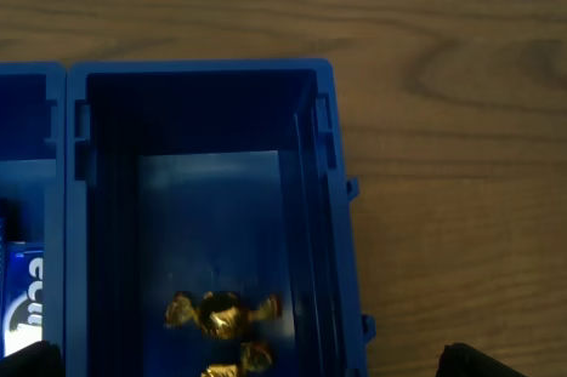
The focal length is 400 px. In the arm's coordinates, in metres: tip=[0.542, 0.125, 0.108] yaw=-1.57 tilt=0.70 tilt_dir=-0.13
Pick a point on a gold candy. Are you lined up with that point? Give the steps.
Gold candy: at (224, 316)
Going straight down, the gripper lands at: (236, 323)
Error right in the picture ~ -0.007 m
Error up in the picture ~ 0.003 m
Picture right, in the arm's axes = (cos(yaw), sin(yaw)) = (cos(-1.57), sin(-1.57)) = (0.001, -1.000)
Picture up, in the arm's axes = (-sin(yaw), cos(yaw)) = (1.000, 0.001)
Move = error right * picture right + error up * picture up = -0.007 * (0.001, -1.000) + 0.003 * (1.000, 0.001) = (0.003, 0.007) m
New position = tip + move = (0.542, 0.125) + (0.003, 0.007) = (0.545, 0.132) m
Length of the move = sqrt(0.003**2 + 0.007**2) = 0.008 m
Lined up (within 0.02 m)? 0.008 < 0.02, so yes
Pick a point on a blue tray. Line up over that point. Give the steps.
Blue tray: at (185, 195)
Going straight down, the gripper lands at: (236, 323)
Error right in the picture ~ -0.031 m
Error up in the picture ~ 0.068 m
Picture right, in the arm's axes = (cos(yaw), sin(yaw)) = (cos(-1.57), sin(-1.57)) = (0.001, -1.000)
Picture up, in the arm's axes = (-sin(yaw), cos(yaw)) = (1.000, 0.001)
Move = error right * picture right + error up * picture up = -0.031 * (0.001, -1.000) + 0.068 * (1.000, 0.001) = (0.068, 0.031) m
New position = tip + move = (0.542, 0.125) + (0.068, 0.031) = (0.610, 0.156) m
Length of the move = sqrt(0.068**2 + 0.031**2) = 0.075 m
Lined up before the move (within 0.02 m)? 0.075 >= 0.02, so no
